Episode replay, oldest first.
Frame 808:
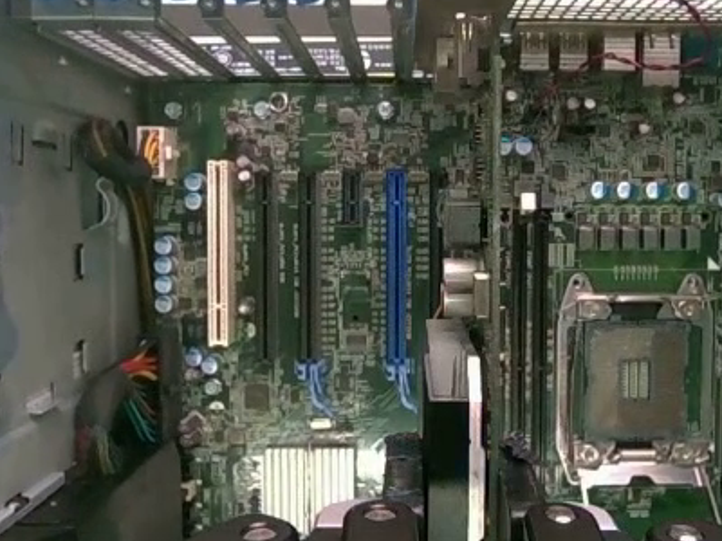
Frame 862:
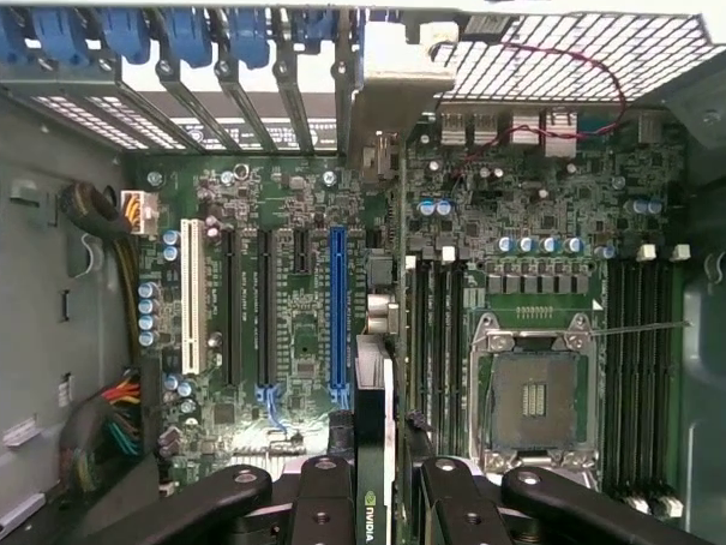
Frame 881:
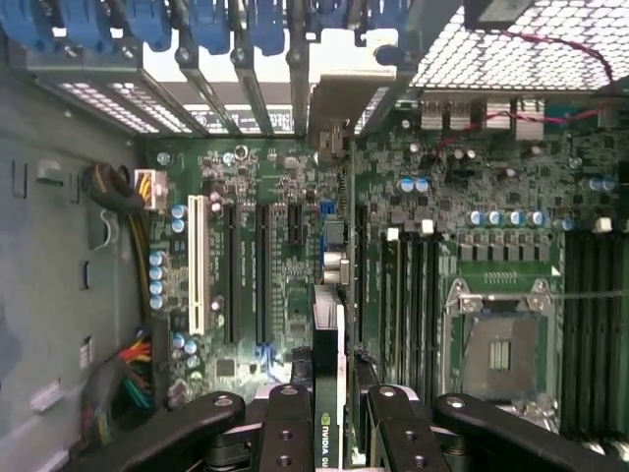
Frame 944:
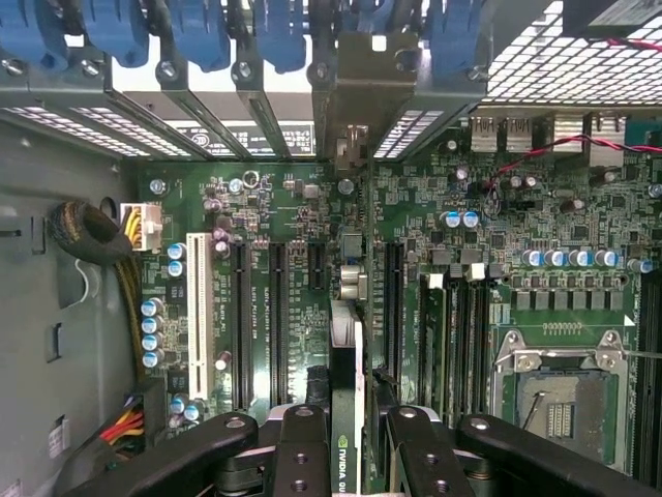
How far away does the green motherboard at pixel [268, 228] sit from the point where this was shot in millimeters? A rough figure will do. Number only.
219
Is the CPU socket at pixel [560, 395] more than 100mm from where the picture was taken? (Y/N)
Y.
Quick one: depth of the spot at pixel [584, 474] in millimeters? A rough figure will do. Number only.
76
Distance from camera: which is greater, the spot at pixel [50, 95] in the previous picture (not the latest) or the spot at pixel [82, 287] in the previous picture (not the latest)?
spot at pixel [82, 287] in the previous picture (not the latest)
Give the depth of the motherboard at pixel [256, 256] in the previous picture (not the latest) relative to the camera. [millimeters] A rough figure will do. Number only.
251
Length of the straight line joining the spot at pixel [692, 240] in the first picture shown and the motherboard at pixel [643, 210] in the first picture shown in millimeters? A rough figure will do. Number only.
27
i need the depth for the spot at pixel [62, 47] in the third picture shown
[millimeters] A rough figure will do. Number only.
137
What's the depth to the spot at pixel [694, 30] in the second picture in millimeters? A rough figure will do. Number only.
148
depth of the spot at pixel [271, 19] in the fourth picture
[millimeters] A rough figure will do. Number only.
94
